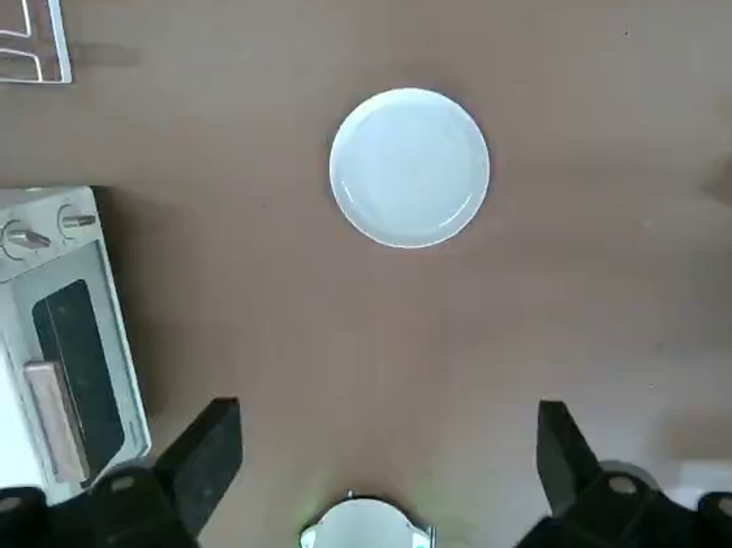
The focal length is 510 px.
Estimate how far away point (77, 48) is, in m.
0.565
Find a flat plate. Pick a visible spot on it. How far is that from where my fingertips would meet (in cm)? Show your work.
Where the fingertips would meet: at (392, 408), depth ≈ 15.6 cm
Flat plate: at (408, 167), depth ≈ 59.2 cm
Ahead = object depth - fingertip depth = 59.2 - 15.6 = 43.6 cm
Right of the fingertips ≈ -0.4 cm
Down from the fingertips ≈ -14.1 cm
Distance = sqrt(ahead^2 + right^2 + down^2) = sqrt(43.6^2 + (-0.4)^2 + (-14.1)^2) = 45.8 cm
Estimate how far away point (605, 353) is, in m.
0.669
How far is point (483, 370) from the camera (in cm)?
67.5
